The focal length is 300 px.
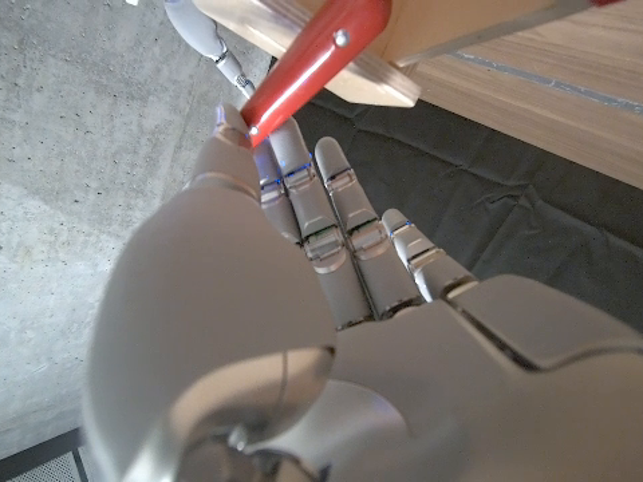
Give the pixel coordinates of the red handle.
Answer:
[308, 59]

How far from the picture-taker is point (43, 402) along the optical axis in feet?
3.49

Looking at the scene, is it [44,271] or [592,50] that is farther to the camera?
[44,271]

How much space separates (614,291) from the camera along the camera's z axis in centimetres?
47.7

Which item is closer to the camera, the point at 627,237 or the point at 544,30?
the point at 544,30

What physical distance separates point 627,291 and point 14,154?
1.22 m

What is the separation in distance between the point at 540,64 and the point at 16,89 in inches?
36.78

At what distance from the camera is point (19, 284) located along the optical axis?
0.82m

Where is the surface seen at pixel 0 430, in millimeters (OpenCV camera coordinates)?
(-1132, 614, 1004)

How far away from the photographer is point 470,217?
0.60 meters

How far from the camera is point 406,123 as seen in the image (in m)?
0.68

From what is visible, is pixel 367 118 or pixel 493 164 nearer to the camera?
pixel 493 164

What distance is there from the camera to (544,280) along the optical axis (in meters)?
0.53

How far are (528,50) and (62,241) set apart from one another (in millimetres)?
1102

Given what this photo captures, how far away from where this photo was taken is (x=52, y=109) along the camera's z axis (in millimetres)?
684

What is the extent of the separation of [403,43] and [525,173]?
1.663ft

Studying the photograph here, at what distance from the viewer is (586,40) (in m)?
0.24

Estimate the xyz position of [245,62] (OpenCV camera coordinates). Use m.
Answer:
(-0.235, -0.506, 0.926)
